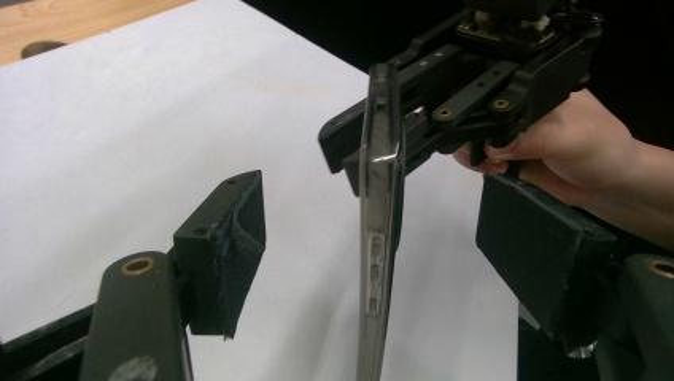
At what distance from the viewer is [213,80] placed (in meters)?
0.37

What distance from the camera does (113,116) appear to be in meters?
0.30

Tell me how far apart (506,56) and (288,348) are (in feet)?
0.71

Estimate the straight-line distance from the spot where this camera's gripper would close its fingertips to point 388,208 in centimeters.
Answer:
1.6

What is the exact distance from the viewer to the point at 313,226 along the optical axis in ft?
0.98

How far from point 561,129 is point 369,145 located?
13.7cm

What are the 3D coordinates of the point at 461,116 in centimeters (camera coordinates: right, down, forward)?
(5.3, -3.1, 14.5)

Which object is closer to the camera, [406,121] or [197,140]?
[406,121]

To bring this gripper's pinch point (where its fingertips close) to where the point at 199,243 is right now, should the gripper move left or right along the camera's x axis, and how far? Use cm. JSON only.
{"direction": "left", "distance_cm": 3.9}

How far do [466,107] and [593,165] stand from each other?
0.11 m

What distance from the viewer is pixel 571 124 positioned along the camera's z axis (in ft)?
0.59

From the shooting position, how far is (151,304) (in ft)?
0.20

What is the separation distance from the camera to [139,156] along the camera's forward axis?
0.28 m

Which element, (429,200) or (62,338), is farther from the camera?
(429,200)

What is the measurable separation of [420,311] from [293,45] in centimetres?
37.2

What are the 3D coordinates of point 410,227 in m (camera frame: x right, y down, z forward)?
(0.072, 0.036, 0.337)

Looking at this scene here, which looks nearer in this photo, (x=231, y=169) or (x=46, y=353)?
(x=46, y=353)

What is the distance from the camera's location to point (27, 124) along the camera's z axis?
265mm

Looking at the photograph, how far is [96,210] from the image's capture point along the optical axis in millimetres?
243

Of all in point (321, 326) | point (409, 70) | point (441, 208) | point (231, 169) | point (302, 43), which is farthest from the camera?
point (302, 43)

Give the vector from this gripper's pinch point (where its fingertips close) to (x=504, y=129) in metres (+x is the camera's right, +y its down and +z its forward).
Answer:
(0.061, -0.028, 0.033)

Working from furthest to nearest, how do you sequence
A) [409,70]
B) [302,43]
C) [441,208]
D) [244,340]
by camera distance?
[302,43], [441,208], [244,340], [409,70]

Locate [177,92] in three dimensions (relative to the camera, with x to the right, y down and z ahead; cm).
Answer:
(-15.8, -9.7, 34.0)

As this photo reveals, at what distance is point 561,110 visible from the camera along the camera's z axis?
0.18 meters

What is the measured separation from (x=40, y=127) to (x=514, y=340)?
1.399 ft

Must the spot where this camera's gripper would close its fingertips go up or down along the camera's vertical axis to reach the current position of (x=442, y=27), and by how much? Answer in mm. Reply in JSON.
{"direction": "up", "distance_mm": 92}

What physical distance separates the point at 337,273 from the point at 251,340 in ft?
0.27
